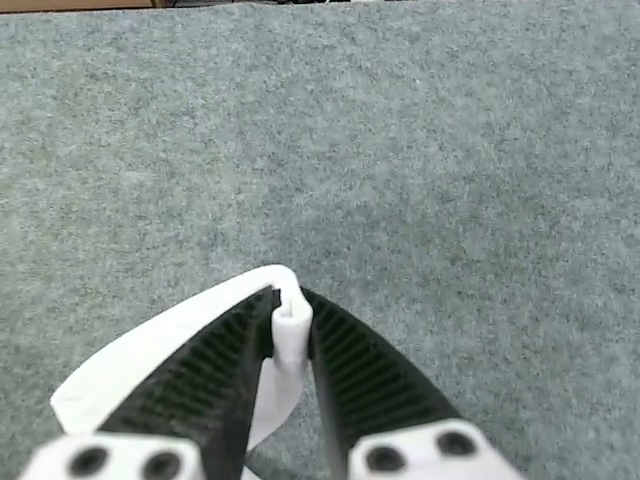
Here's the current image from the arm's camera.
- I'm checking: the spot at x=553, y=411 further than 460 mm from the camera?
a: No
b: Yes
- a
- Find the depth of the spot at x=373, y=259.
a: 345 mm
b: 161 mm
c: 110 mm
d: 236 mm
- d
- how far away is the spot at x=182, y=167 from the spot at x=373, y=259
a: 65 mm
b: 200 mm
c: 114 mm
- c
- Where along the depth axis is the spot at x=468, y=386, counting from the camera?
a: 411 mm
b: 225 mm
c: 750 mm
- b
- Could you estimate how far the spot at x=182, y=167 is from the camera?
a: 69 mm
b: 131 mm
c: 466 mm
d: 247 mm
- d
- What is the depth value of the spot at x=416, y=96?
a: 119 mm
b: 256 mm
- b
